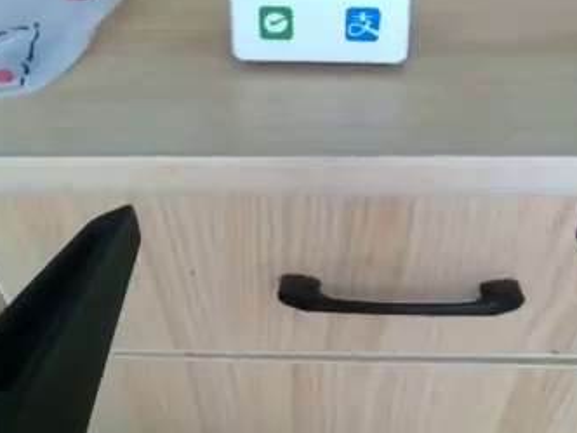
The spot at (336,178) has a depth from the camera of eleven inches.
The spot at (101,200) sits twelve inches from the camera.
Between the spot at (478,392) and the spot at (378,176), the one closer to the camera is the spot at (378,176).
The spot at (348,173) lies at roughly eleven inches from the camera.
The depth at the spot at (162,146) is eleven inches.
Between the spot at (487,430) and the spot at (101,200), the distance is fifteen inches.
In this image, the depth of the spot at (487,430) is roughly eighteen inches.
